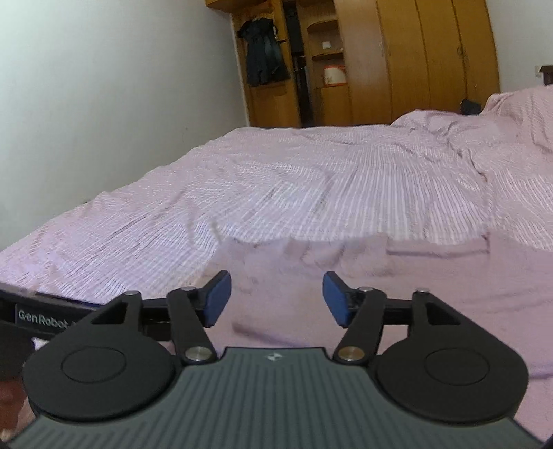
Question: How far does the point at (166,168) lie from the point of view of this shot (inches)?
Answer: 34.7 in

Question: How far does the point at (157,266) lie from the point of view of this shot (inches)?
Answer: 12.8 in

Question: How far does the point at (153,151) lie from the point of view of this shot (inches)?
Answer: 87.6 in

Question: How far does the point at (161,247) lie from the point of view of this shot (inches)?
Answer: 14.6 in

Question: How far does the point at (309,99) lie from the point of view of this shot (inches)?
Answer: 124.0 in

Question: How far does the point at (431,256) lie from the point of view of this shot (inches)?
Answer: 10.6 in

